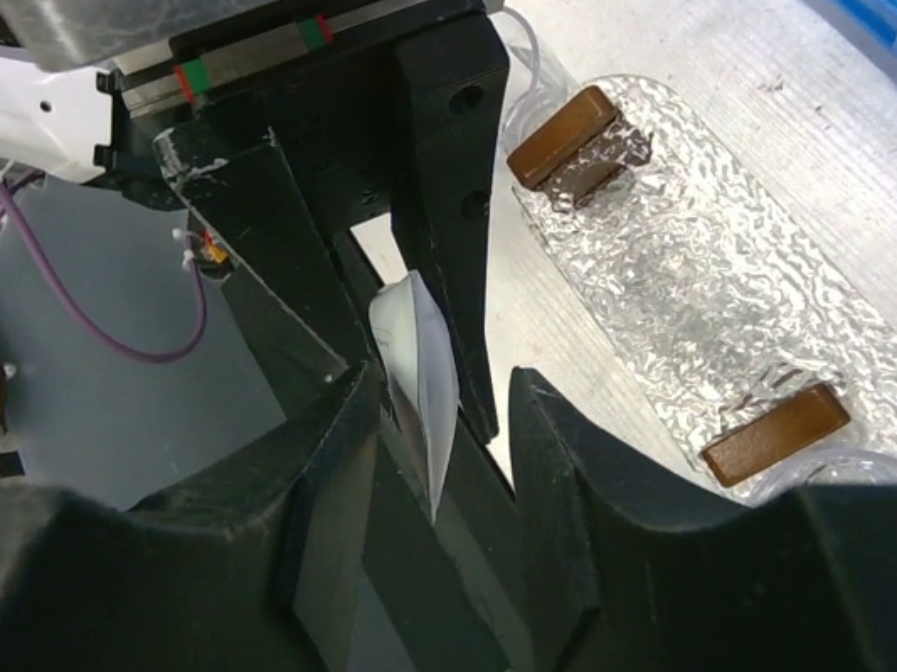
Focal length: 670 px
How long is it, the brown block seen at (x=812, y=415) in centimeters? Tell me briefly. Answer: It comes to about 5.7 cm.
Looking at the picture, what's the actual width of the brown block seen at (x=812, y=415) in centimeters? Tell me briefly. Answer: 1.8 cm or so.
How much distance separates the camera from the brown block seen at (x=812, y=415) in centimeters? Tell me briefly. Answer: 26.5 cm, roughly.
